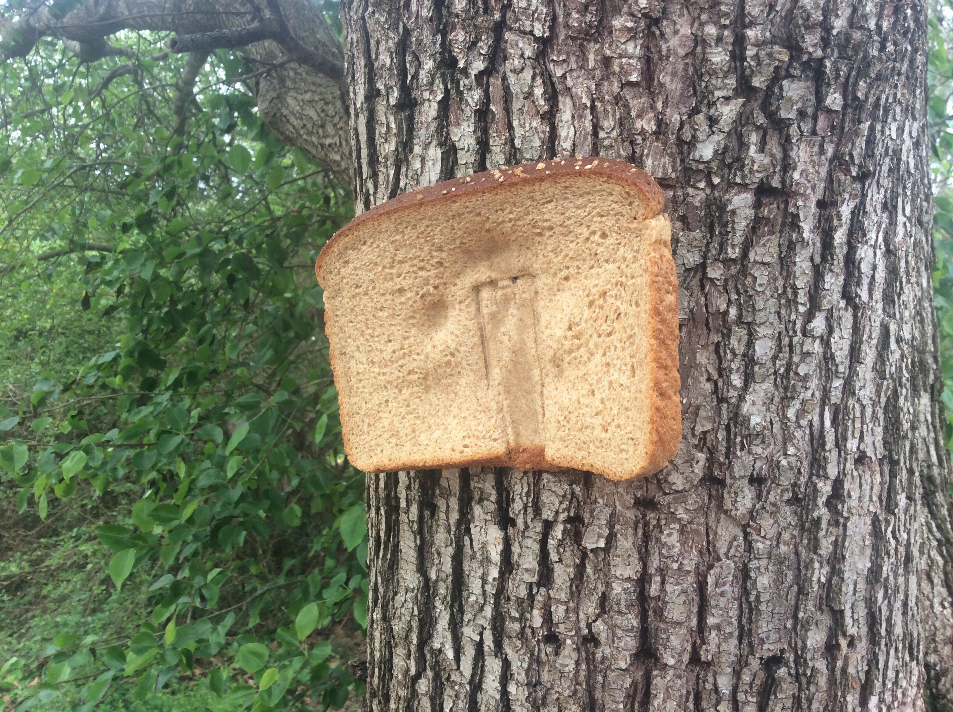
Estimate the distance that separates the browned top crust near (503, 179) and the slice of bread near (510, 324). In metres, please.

Approx. 0.050 meters

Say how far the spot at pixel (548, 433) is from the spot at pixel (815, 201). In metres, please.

Approx. 0.121 meters

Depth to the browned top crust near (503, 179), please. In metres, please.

Approx. 0.256 meters

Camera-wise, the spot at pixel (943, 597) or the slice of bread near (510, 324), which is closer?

The slice of bread near (510, 324)

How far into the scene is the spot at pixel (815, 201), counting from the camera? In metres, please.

Approx. 0.261 meters

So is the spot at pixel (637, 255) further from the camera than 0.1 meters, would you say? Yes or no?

Yes

